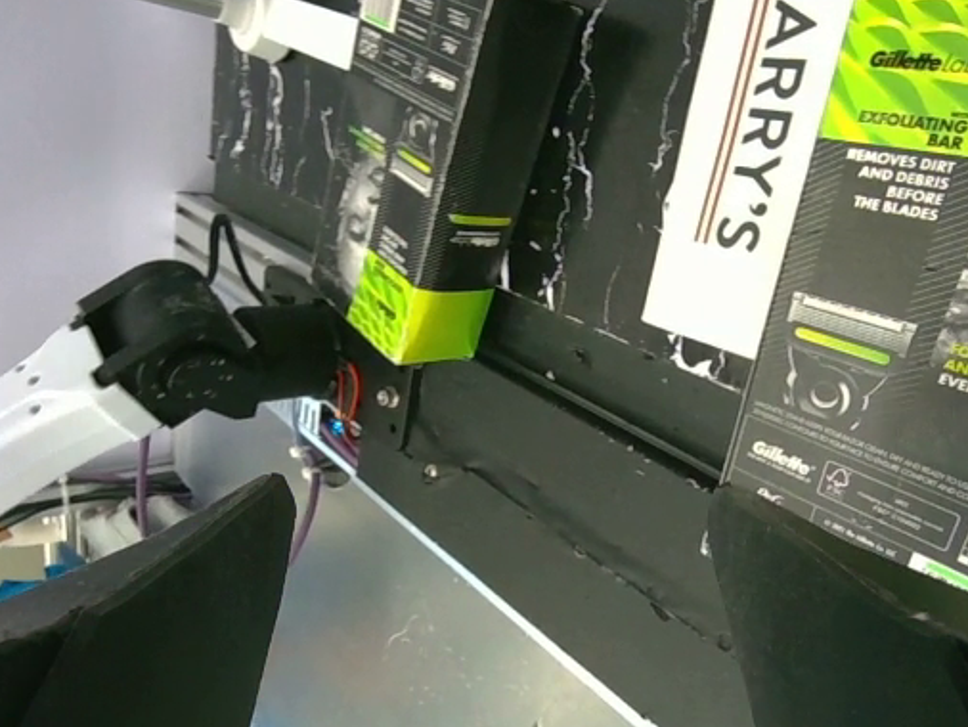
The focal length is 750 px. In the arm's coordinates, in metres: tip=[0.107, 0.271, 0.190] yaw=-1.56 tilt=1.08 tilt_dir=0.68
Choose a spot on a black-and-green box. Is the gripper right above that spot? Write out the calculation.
Black-and-green box: at (462, 56)
Spot straight below the gripper: (798, 438)
Gap right in the image ≈ -0.149 m
Gap up in the image ≈ 0.149 m
Image right, in the arm's axes = (cos(yaw), sin(yaw)) = (cos(-1.56), sin(-1.56)) = (0.011, -1.000)
Image up, in the arm's axes = (-sin(yaw), cos(yaw)) = (1.000, 0.011)
Move = gap right * image right + gap up * image up = -0.149 * (0.011, -1.000) + 0.149 * (1.000, 0.011) = (0.147, 0.151) m
Target = tip + move = (0.107, 0.271) + (0.147, 0.151) = (0.254, 0.422) m
Distance to move = sqrt(0.147^2 + 0.151^2) = 0.211 m
Lined up (within 0.02 m)? 0.211 >= 0.02, so no
